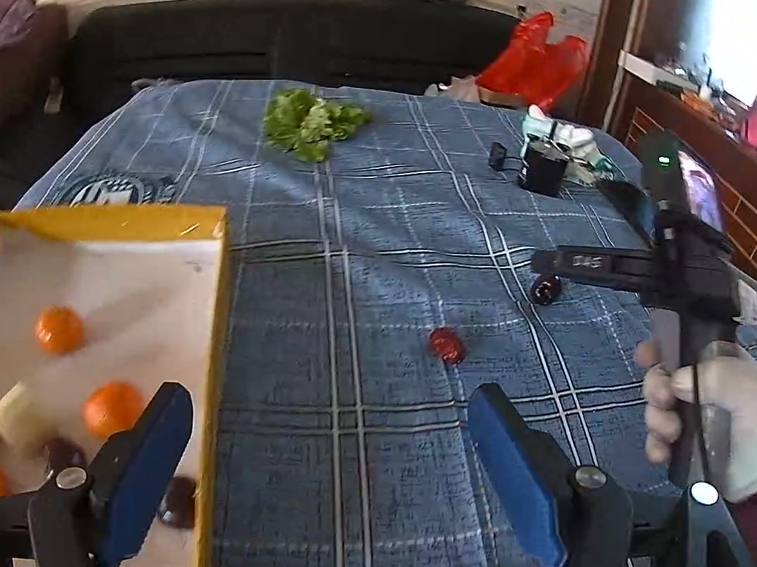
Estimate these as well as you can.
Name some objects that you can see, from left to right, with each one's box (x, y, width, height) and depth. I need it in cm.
1. orange fruit: [35, 305, 49, 50], 24.9 cm
2. dark purple fruit: [44, 437, 43, 41], 18.6 cm
3. orange fruit: [82, 381, 62, 59], 20.8 cm
4. dark purple fruit: [157, 476, 39, 54], 17.9 cm
5. green leafy vegetable: [263, 89, 108, 74], 55.8 cm
6. dark red fruit: [429, 326, 36, 39], 28.7 cm
7. red plastic bag: [477, 12, 111, 101], 108.8 cm

